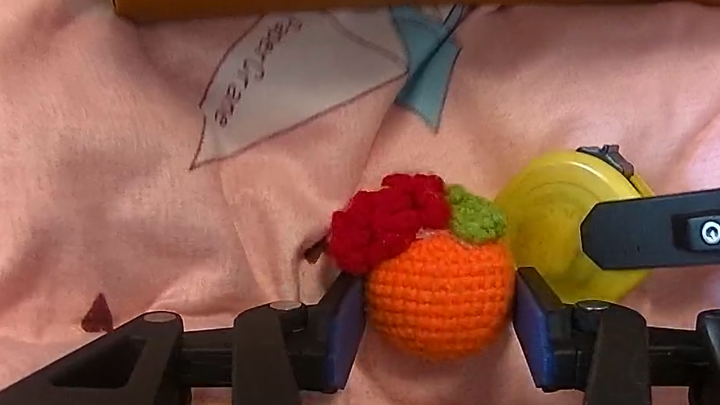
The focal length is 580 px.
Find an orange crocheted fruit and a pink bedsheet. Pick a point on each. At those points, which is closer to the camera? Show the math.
Orange crocheted fruit: pixel (440, 298), depth ≈ 13.1 cm
Pink bedsheet: pixel (17, 158), depth ≈ 9.9 cm
Compare the depths: 9.9 < 13.1
Closer to the camera: pink bedsheet
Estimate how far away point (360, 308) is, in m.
0.134
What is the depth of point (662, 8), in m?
0.237
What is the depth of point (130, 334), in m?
0.084
